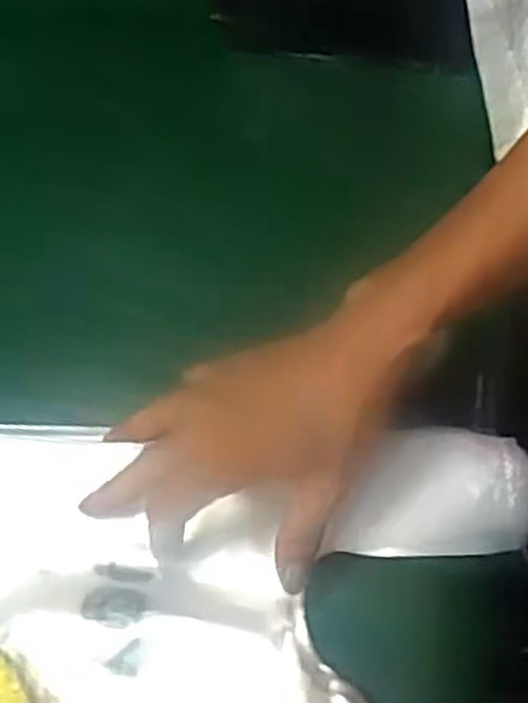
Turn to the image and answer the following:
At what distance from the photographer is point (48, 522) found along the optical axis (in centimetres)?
44.3

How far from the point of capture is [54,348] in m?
0.508

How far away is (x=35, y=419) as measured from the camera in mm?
483

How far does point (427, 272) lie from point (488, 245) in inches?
1.19

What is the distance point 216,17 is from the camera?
0.568m

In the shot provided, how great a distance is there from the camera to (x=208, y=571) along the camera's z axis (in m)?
0.416

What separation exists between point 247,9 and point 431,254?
280 millimetres

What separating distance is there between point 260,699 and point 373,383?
15.7 cm

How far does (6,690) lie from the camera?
400mm

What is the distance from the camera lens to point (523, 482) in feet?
1.347

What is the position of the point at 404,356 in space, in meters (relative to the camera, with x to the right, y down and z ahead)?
(0.063, 0.002, 0.359)

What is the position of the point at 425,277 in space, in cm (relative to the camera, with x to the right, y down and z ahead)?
(7.4, -3.4, 36.3)

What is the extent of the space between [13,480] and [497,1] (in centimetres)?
39.9

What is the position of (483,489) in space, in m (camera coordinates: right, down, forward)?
(0.114, 0.071, 0.410)

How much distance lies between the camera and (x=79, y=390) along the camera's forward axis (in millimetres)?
483

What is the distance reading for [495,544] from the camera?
1.370 feet
